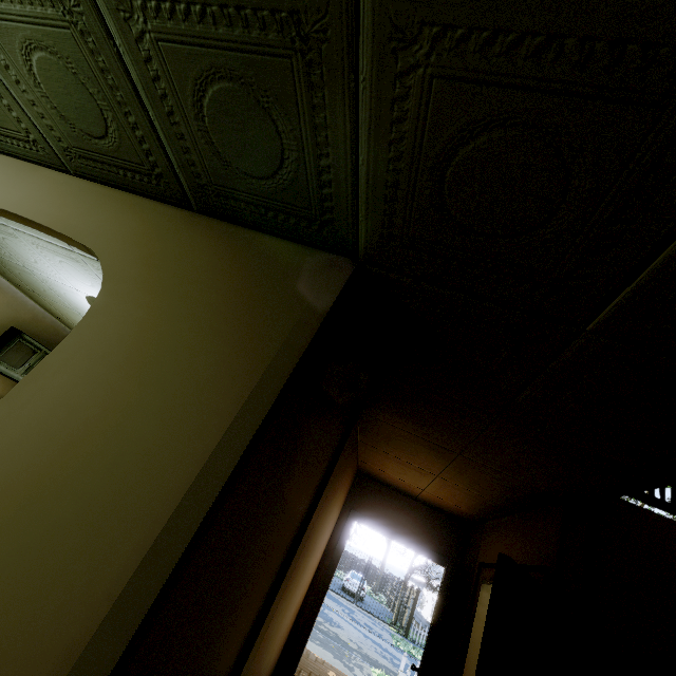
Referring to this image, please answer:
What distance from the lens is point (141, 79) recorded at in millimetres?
1360

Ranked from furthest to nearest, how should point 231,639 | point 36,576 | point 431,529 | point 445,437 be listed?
point 431,529 > point 445,437 > point 231,639 > point 36,576

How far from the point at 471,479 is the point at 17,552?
3.46 metres

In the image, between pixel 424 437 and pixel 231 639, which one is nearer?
pixel 231 639

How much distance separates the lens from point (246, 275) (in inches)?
64.4

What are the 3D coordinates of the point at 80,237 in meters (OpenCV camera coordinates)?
(-1.41, -0.55, 1.85)

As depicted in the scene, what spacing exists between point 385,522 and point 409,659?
16289 millimetres

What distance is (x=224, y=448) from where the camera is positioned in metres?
1.19

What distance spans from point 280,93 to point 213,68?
267 mm

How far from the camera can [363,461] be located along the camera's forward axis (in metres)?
4.93

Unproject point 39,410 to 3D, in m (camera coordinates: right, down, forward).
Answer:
(-1.15, 0.28, 1.30)

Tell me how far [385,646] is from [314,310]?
20.3 meters

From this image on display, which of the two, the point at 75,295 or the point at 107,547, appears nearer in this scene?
the point at 107,547

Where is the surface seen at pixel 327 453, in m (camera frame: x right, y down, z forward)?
(-0.08, 0.91, 2.65)

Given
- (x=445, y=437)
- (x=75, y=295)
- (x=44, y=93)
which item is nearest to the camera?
(x=44, y=93)

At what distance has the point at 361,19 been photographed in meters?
0.90

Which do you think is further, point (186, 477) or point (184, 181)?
point (184, 181)

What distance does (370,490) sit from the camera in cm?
559

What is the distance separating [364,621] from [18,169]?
78.1ft

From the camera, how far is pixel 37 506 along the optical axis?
1.12 metres

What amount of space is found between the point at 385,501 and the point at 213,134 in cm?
553

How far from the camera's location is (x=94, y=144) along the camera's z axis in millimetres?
1824

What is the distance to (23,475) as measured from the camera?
117 centimetres
